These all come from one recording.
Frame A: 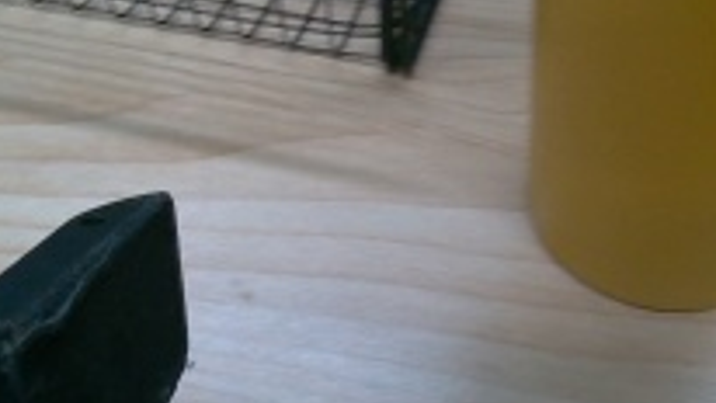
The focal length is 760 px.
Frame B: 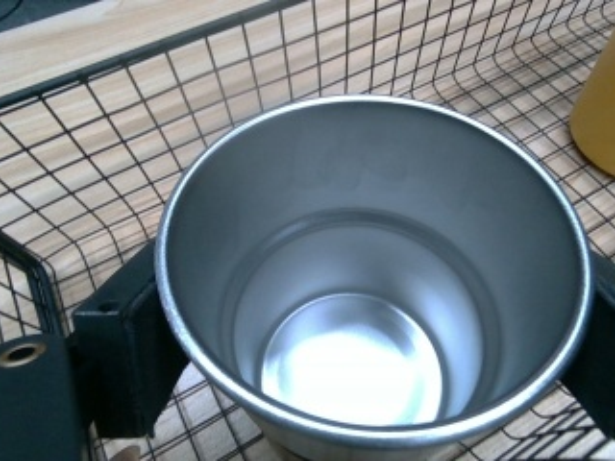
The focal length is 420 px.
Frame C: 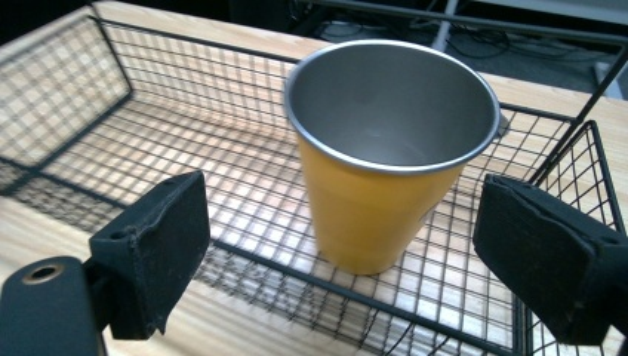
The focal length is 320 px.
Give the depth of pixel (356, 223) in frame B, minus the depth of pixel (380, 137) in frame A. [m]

-0.08 m

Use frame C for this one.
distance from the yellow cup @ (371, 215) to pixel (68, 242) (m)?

0.21 m

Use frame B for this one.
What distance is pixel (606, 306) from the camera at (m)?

0.07 m

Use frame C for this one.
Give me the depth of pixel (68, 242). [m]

0.22 m

